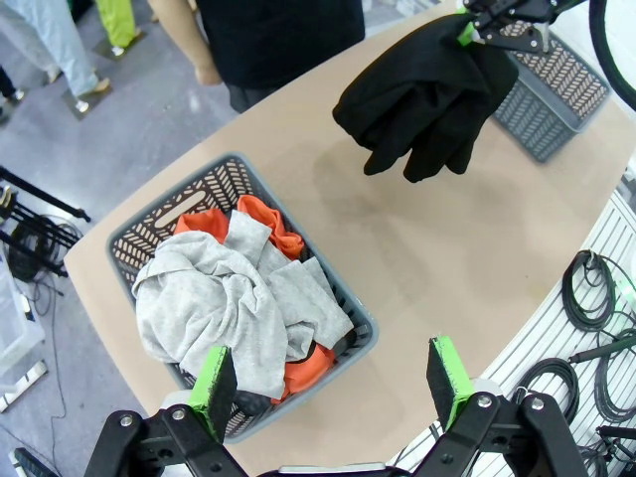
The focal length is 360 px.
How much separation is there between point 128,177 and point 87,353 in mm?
860

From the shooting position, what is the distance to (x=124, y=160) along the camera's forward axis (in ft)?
5.323

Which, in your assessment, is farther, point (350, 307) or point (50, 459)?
point (50, 459)

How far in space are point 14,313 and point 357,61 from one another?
185.2 cm

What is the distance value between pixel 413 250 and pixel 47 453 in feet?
6.204

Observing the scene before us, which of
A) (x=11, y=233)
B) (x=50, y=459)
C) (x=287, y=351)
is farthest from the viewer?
(x=11, y=233)

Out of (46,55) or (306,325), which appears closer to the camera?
(306,325)

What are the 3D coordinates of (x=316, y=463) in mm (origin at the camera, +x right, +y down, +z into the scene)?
(-1, 319, 444)

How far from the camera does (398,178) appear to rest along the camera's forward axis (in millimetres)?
577

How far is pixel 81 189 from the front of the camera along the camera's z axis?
62.28 inches

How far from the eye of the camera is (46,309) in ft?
4.539

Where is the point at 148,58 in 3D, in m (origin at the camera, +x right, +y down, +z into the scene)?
(-1.040, -1.114, 1.860)

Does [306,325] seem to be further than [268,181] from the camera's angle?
No

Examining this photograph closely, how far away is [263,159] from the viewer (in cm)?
59.3

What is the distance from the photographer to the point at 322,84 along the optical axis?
0.640 metres

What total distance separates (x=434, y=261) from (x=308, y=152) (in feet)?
0.894

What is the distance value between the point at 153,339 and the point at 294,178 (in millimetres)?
337

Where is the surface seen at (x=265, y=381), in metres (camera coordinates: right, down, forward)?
(-0.056, 0.154, 0.368)

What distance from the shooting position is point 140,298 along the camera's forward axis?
36.6 cm

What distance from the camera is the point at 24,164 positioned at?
1.656 m

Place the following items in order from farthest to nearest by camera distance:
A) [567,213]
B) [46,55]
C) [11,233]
1. [46,55]
2. [11,233]
3. [567,213]

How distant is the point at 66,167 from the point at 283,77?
62.19 inches

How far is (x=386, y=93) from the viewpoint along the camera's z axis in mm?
321
